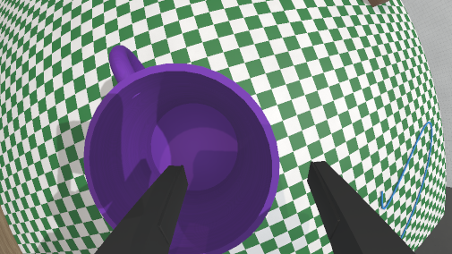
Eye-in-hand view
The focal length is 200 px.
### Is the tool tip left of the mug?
no

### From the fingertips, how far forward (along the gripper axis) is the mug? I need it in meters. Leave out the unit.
0.068

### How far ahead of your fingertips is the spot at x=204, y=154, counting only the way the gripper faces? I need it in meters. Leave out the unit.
0.066

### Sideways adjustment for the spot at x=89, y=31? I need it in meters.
left by 0.158

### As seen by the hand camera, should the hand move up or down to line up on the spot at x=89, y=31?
up

